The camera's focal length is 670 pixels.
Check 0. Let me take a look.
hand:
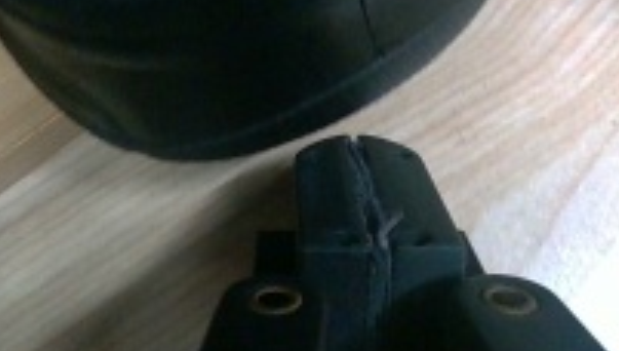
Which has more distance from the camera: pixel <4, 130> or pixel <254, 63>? pixel <4, 130>
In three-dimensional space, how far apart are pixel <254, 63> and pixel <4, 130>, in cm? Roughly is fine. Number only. 6
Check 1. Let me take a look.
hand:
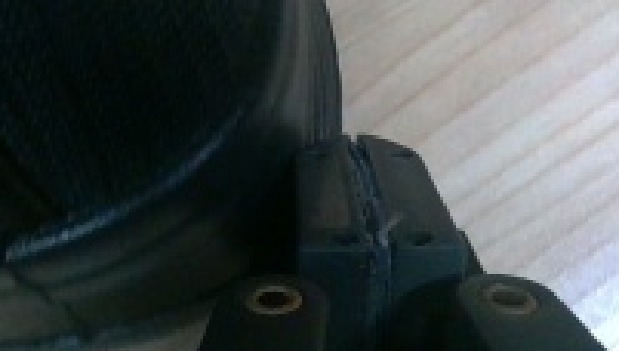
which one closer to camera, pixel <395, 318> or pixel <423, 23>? pixel <395, 318>
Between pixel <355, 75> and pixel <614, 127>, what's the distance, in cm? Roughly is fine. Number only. 5
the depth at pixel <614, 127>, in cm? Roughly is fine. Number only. 13
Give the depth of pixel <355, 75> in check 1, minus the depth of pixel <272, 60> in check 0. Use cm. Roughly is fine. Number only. 5
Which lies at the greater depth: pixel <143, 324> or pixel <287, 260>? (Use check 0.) pixel <143, 324>
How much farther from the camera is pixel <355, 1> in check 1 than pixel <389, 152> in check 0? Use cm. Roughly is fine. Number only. 5
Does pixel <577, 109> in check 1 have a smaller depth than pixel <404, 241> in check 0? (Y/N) N
